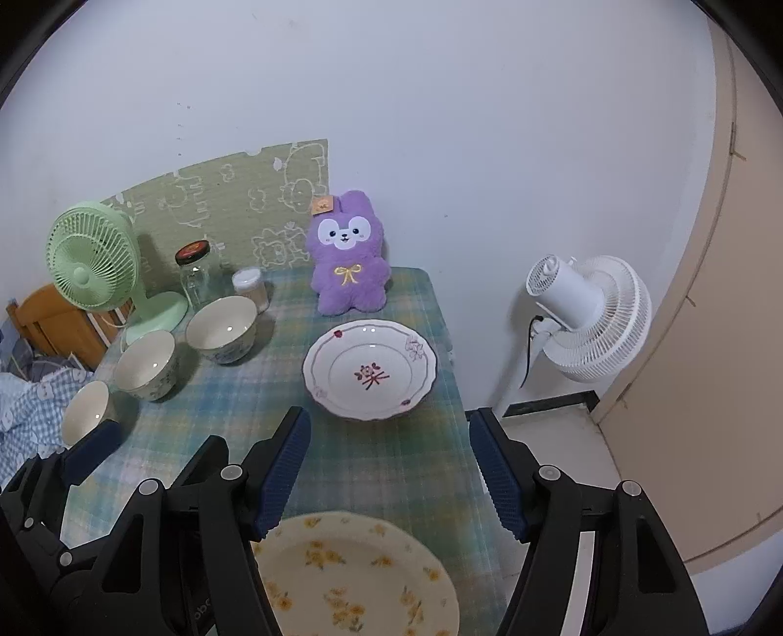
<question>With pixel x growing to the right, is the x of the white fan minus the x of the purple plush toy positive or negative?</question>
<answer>positive</answer>
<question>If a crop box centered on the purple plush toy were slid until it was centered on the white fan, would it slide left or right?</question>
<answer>right</answer>
